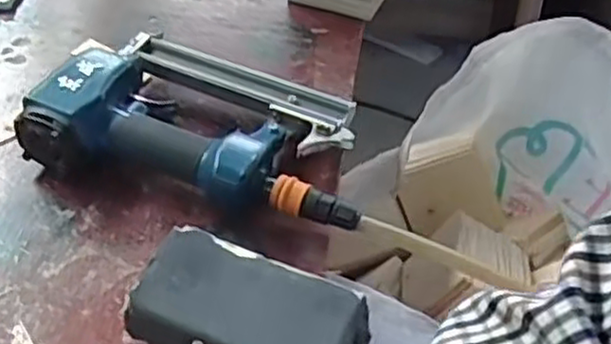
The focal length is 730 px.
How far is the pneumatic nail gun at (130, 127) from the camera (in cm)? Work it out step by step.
Opposite edges: (50, 72), (339, 132)
True size ≈ 23.4 cm
Size in pixels = √((339 − 50)² + (132 − 72)²) = 295 px
Depth = focal length × true size ÷ size in pixels = 730 × 23.4 ÷ 295 = 57.9 cm
